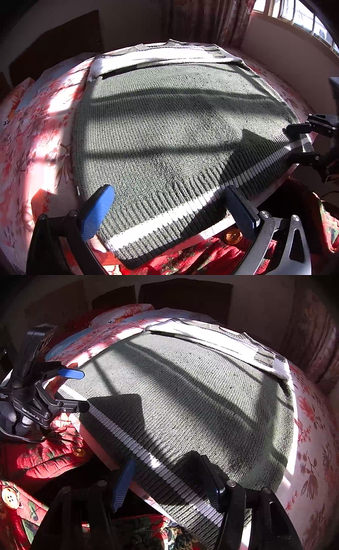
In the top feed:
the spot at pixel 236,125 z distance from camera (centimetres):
15.2
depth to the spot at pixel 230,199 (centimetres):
9.4
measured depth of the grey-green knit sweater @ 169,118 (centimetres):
15.5
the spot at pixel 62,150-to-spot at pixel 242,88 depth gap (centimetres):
6.8
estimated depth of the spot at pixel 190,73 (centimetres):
21.9
